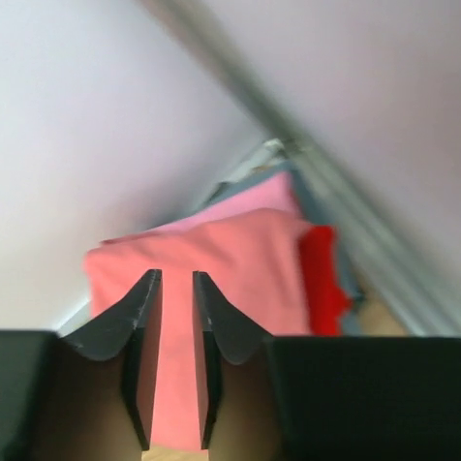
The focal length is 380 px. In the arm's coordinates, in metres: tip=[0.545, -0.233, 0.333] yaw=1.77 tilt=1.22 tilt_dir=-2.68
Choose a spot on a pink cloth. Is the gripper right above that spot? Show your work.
Pink cloth: at (245, 251)
Going straight down, the gripper lands at: (309, 306)
Error right in the image ≈ -0.051 m
Error up in the image ≈ 0.049 m
Image right, in the arm's axes = (cos(yaw), sin(yaw)) = (cos(1.77), sin(1.77)) = (-0.198, 0.980)
Image up, in the arm's axes = (-sin(yaw), cos(yaw)) = (-0.980, -0.198)
Move = error right * image right + error up * image up = -0.051 * (-0.198, 0.980) + 0.049 * (-0.980, -0.198) = (-0.038, -0.060) m
Target = tip + move = (0.545, -0.233) + (-0.038, -0.060) = (0.507, -0.293) m
Distance to move = sqrt((-0.038)^2 + (-0.060)^2) = 0.071 m
Lined up (within 0.02 m)? 0.071 >= 0.02, so no
